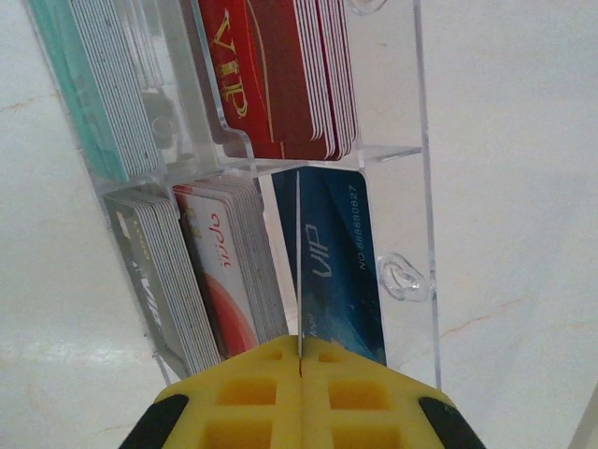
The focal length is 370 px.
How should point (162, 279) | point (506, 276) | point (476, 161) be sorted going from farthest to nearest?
point (506, 276) → point (476, 161) → point (162, 279)

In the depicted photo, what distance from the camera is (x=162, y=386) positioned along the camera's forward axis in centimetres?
19.7

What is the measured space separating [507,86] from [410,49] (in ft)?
0.276

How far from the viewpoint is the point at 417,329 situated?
0.867ft

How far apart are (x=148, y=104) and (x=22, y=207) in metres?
0.068

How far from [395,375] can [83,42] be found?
5.05 inches

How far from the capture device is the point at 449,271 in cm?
26.3

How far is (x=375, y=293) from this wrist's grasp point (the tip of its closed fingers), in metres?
0.027

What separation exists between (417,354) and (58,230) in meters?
0.243

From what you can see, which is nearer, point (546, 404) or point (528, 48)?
point (528, 48)

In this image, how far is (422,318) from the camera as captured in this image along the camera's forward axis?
0.864 feet

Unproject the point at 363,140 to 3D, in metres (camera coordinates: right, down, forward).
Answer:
(0.038, -0.047, 0.208)

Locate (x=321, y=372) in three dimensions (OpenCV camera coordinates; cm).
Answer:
(0.5, 2.9, 7.2)

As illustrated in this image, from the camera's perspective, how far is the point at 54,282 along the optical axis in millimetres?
164

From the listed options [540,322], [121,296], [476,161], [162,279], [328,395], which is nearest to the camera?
[328,395]

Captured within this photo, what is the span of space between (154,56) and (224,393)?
14.5 cm

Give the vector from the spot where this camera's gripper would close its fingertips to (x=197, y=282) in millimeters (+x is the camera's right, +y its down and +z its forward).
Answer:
(-41, -11, 52)

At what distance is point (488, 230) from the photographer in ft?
0.880

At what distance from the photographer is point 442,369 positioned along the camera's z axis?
0.287 m

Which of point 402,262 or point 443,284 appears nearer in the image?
point 402,262

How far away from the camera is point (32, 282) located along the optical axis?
0.161 meters

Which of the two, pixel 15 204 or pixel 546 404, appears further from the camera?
pixel 546 404

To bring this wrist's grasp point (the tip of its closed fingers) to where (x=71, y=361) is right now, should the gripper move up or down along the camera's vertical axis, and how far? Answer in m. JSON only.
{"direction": "down", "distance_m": 0.032}

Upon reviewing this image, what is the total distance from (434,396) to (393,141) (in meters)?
0.175

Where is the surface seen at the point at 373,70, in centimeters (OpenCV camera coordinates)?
(4.2, -8.4, 20.0)

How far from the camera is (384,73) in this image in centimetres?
20.3

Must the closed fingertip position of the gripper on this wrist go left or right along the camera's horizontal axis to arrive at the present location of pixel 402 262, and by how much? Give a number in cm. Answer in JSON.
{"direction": "right", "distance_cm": 6.8}
